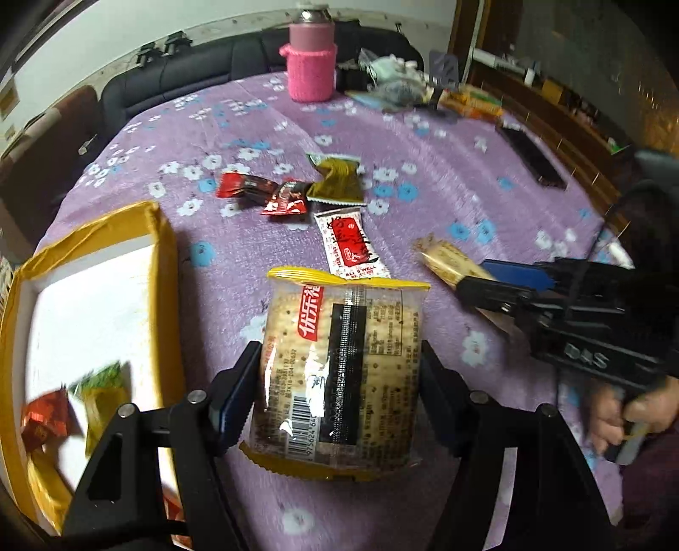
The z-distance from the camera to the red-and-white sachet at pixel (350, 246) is 18 cm.
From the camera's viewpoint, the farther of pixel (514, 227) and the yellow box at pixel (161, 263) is pixel (514, 227).
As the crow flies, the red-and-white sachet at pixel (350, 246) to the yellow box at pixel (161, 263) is 13 cm.
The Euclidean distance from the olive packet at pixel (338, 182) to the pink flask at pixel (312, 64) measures 27 cm.
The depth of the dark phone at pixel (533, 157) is 30 cm.
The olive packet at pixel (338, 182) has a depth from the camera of 20 cm.
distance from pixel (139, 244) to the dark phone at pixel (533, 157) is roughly 54 cm
